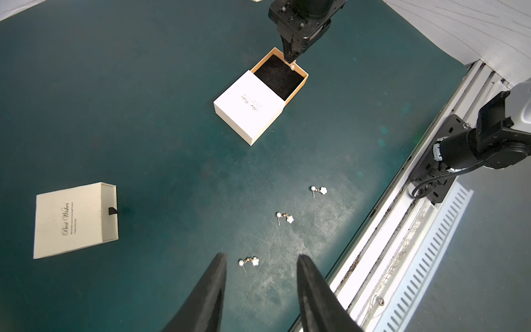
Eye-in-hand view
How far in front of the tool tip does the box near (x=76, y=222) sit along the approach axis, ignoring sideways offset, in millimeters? Depth-wise, along the approach, the box near (x=76, y=222) lies in front of the fingers by 126 mm.
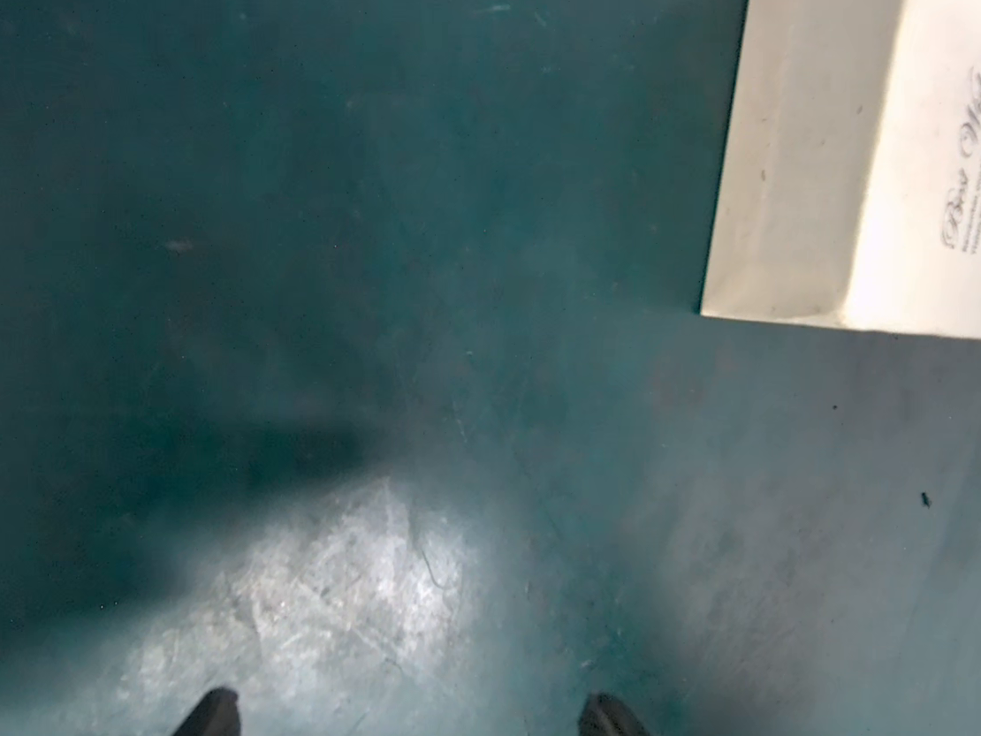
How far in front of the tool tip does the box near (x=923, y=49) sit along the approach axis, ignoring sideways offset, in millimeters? Depth-wise, along the approach, the box near (x=923, y=49) lies in front of the fingers by 76 mm.
